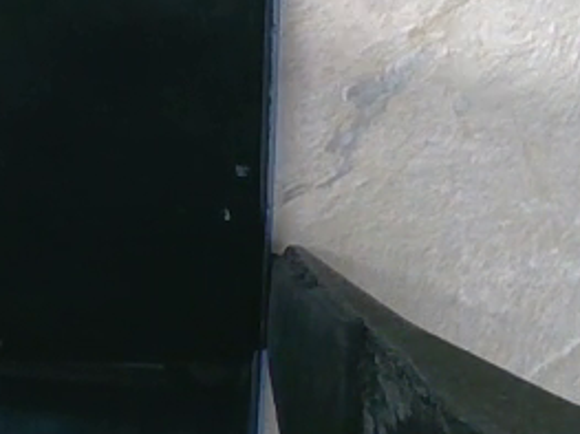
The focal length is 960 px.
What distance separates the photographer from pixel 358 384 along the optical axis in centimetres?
11.0

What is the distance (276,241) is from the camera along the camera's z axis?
155 mm

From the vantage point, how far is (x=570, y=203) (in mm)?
155

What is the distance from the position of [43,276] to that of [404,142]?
0.189 ft

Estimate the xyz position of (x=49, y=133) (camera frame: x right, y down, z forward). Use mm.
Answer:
(-34, -12, 134)

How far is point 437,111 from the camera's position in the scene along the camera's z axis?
0.487 feet

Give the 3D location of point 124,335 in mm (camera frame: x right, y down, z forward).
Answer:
(-26, 18, 147)

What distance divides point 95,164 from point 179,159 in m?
0.01

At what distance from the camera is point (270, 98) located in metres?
0.14

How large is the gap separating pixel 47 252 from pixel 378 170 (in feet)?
0.17

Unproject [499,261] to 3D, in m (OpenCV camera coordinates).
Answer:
(0.030, 0.006, 0.158)

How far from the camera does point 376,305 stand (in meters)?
0.12

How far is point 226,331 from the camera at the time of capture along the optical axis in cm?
14.9

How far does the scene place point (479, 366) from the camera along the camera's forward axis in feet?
0.34

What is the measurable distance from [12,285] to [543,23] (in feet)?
0.28

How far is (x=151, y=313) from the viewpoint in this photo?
146 mm
